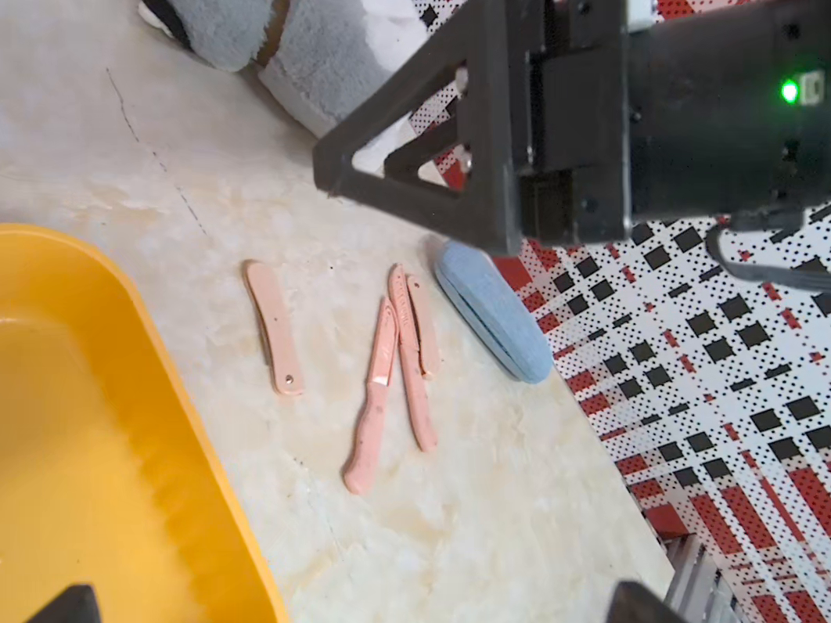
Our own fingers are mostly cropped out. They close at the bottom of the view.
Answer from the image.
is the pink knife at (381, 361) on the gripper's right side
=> Yes.
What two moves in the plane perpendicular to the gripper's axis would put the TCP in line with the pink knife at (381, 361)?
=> Right: 2.8cm / down: 13.8cm.
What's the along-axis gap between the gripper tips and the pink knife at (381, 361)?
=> Approx. 30.2cm.
